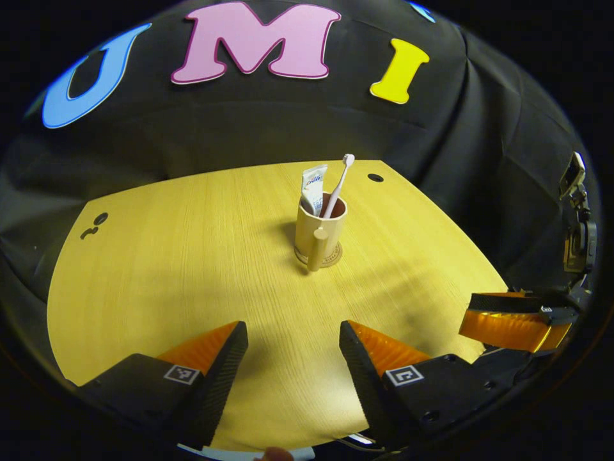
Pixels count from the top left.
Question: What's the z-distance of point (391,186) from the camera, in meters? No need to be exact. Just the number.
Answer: 0.61

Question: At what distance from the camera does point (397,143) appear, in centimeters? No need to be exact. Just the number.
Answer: 65

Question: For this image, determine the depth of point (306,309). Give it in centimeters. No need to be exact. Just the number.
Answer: 28

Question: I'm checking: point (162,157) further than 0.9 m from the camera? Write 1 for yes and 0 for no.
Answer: 0

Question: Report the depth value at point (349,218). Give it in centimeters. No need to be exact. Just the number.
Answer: 46

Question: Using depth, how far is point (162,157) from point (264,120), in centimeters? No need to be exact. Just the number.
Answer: 29

